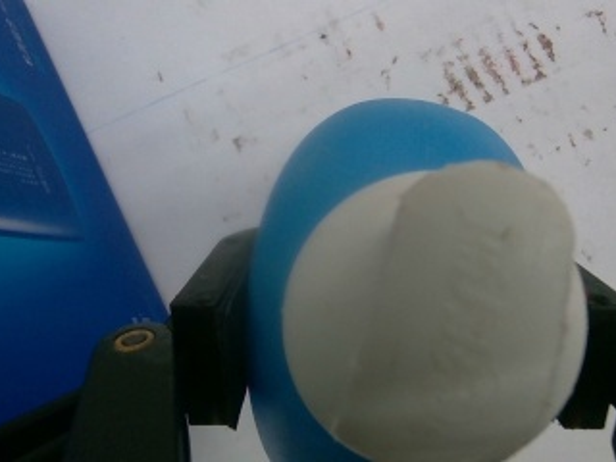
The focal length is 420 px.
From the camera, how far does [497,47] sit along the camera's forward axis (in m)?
0.226

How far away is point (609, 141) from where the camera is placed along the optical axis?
8.69 inches

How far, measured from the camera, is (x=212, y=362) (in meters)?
0.073

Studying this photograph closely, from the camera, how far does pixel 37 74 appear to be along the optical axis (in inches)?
8.75

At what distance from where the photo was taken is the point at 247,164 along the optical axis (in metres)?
0.236

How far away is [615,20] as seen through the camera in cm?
22.1

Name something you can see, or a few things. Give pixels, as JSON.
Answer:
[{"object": "white cap", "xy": [441, 308]}, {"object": "bottle", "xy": [364, 174]}]

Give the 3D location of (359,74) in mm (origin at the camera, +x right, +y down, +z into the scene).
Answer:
(29, -88, 232)

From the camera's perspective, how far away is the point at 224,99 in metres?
0.238

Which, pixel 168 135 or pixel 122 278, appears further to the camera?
pixel 168 135

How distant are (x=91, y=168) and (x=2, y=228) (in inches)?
3.29

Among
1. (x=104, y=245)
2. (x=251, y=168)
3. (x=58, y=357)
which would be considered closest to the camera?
(x=58, y=357)

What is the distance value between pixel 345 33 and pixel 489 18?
0.082m

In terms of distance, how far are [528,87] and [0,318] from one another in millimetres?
260

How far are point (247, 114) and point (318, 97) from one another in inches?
1.61

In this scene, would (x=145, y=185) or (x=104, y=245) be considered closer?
(x=104, y=245)

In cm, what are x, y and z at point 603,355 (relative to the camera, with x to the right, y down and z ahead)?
(5.3, 2.2, 7.1)

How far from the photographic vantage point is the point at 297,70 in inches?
9.23
